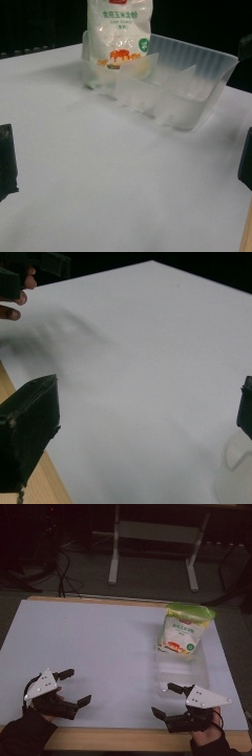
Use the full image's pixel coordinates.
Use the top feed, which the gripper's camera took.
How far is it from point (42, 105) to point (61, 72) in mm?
147

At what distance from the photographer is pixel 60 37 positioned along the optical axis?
1491 mm

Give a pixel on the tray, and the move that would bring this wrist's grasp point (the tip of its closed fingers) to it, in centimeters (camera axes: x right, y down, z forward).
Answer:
(178,85), offset (8.2, -7.2, 25.9)

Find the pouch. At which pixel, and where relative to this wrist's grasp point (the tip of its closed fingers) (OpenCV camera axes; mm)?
[118,36], offset (-14, -163, 280)

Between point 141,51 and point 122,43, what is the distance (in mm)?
41

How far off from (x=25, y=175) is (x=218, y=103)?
36.5cm

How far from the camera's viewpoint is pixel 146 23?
1.374ft

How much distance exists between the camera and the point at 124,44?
1.316ft

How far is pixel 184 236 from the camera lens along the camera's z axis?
0.648 ft

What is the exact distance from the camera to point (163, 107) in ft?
1.096

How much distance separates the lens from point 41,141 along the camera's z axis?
0.269 meters

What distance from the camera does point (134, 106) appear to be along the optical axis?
0.364 m

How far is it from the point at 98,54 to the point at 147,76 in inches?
4.18

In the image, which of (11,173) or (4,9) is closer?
(11,173)

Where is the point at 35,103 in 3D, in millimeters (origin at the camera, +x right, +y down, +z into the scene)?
(-139, -35, 338)

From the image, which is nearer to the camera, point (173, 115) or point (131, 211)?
point (131, 211)

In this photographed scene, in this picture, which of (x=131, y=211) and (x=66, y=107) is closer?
(x=131, y=211)

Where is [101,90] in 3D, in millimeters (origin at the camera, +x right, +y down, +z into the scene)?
(-43, -61, 392)

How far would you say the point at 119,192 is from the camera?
0.736 feet
